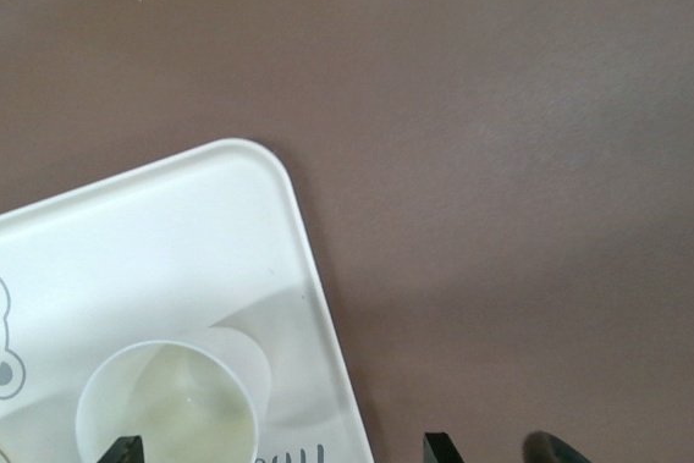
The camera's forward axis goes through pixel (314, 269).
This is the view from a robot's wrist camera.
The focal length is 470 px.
Prompt: Locate the cup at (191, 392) relative to the gripper fingertips. Express the answer as x, y, z in m on the camera axes x forward, y left, z up.
Response: (0.108, 0.060, -0.011)

